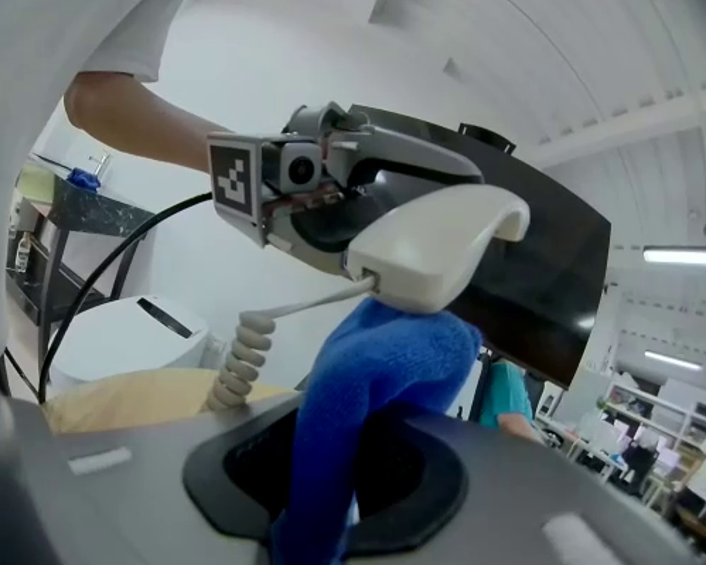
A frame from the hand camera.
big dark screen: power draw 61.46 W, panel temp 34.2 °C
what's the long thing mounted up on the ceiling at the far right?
It's a lit strip light.
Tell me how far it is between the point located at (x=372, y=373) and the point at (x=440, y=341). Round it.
roughly 3 centimeters
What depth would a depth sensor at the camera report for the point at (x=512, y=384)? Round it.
79 centimeters or so.
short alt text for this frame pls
Wrist view of a workspace with a telephone handset
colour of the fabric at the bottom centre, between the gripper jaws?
Blue
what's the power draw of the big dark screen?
The big dark screen draws 61.46 W.
